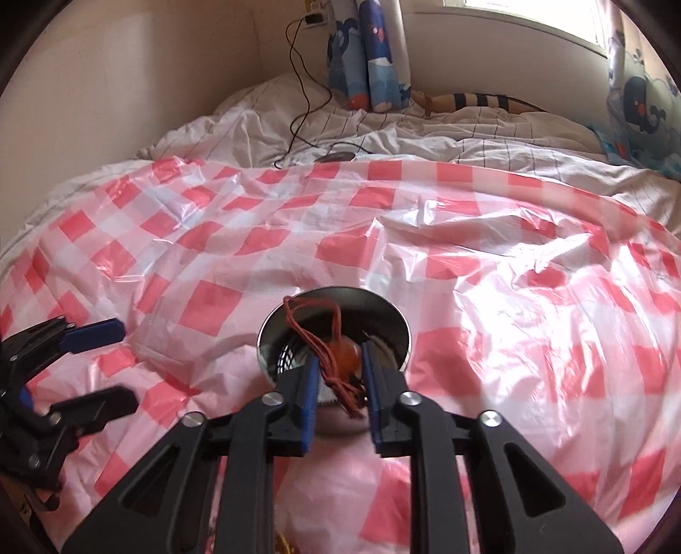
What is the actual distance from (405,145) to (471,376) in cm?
51.5

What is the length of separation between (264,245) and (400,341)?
0.20 meters

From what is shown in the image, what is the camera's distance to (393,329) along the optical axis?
0.570ft

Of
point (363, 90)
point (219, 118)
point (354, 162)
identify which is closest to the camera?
point (354, 162)

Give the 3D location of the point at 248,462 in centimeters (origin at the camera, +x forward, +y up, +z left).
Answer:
(5.3, -4.5, 2.4)

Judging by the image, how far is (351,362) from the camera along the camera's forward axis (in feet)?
0.42

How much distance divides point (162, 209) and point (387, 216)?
1.218 feet

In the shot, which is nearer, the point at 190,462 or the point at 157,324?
the point at 190,462

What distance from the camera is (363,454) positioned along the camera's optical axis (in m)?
0.14

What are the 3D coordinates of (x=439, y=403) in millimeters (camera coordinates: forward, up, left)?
(158, -81, -67)

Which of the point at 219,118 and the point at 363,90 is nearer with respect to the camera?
the point at 219,118

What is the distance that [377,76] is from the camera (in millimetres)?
538

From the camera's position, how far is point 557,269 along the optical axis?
220mm

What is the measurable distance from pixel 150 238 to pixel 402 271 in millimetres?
363

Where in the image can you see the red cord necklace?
[336, 356]

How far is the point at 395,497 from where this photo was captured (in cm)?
11.2

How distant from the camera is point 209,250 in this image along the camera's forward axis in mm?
309

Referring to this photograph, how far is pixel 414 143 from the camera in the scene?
502mm
